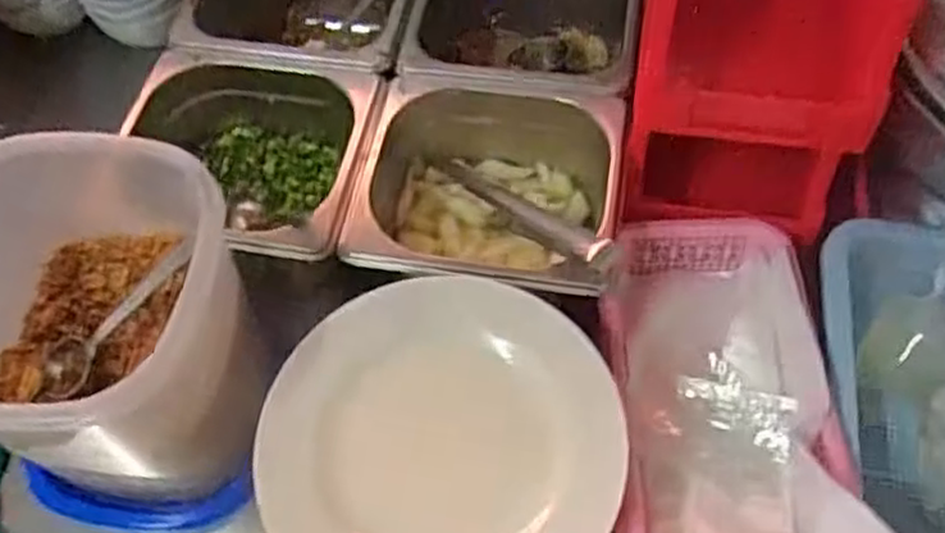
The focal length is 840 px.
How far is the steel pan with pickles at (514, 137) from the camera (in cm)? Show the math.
Endpoints: (358, 173), (617, 205)
Physical size ≈ 18.5 cm
Size in the image = √((617 − 358)² + (205 − 173)²) = 261 px
Distance from the camera = focal length × physical size ÷ size in the image = 840 × 18.5 ÷ 261 = 59.5 cm
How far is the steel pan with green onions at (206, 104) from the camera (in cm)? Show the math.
Endpoints: (119, 130), (355, 170)
Physical size ≈ 17.4 cm
Size in the image = √((355 − 119)² + (170 − 130)²) = 239 px
Distance from the camera = focal length × physical size ÷ size in the image = 840 × 17.4 ÷ 239 = 61.2 cm
